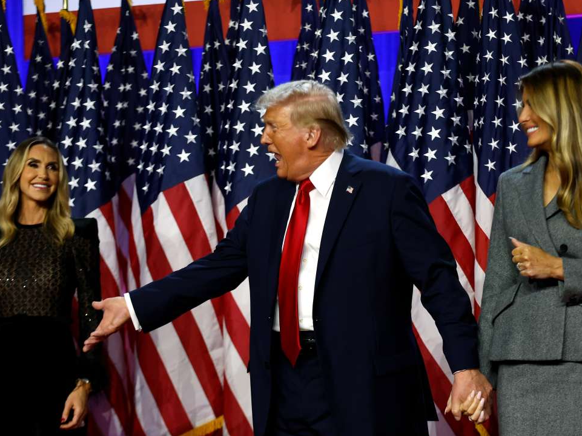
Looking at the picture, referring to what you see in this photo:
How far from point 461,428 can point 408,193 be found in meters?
1.99

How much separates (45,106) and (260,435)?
9.76ft

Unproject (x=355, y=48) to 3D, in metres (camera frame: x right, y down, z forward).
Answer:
(0.35, -0.91, 4.34)

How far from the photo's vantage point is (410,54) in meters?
4.36

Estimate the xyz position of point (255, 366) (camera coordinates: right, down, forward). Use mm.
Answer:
(-112, 476, 2590)

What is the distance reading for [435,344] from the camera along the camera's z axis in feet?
13.6

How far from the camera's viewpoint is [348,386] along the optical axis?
7.92ft

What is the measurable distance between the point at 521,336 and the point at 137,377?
8.34ft

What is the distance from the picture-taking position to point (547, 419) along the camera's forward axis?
237 cm

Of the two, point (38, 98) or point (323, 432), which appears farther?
point (38, 98)

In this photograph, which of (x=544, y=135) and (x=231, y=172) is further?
(x=231, y=172)

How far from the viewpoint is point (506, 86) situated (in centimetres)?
421

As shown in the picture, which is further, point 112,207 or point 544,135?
point 112,207

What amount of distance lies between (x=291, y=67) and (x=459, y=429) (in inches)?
88.7

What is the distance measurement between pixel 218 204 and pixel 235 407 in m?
1.14

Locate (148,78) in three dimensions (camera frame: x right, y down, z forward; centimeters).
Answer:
(-85, -83, 481)

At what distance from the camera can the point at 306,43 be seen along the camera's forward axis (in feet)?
15.0

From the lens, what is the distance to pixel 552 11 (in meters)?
4.28

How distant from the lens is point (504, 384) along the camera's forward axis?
247 cm

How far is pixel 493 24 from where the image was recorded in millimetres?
4285

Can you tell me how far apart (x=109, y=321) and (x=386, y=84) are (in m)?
2.76
